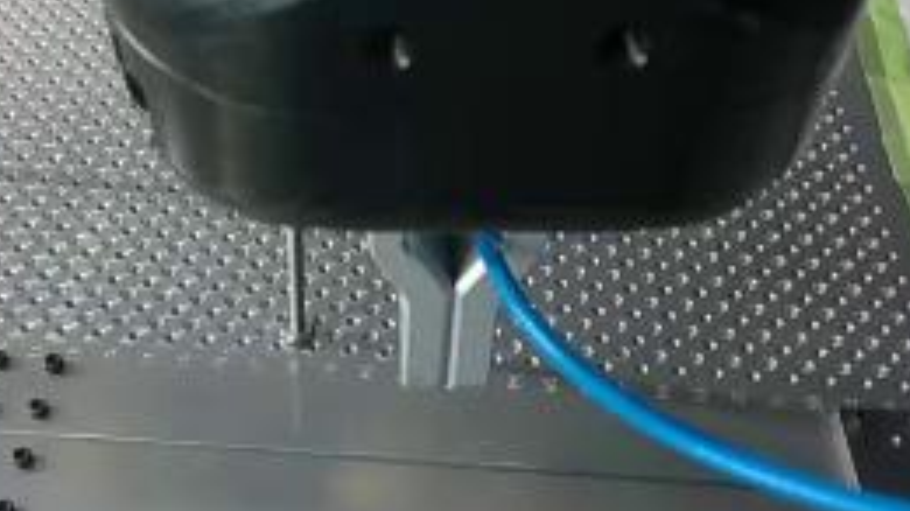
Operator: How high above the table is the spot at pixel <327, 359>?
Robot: 0.0 centimeters
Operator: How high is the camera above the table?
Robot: 45.9 centimeters
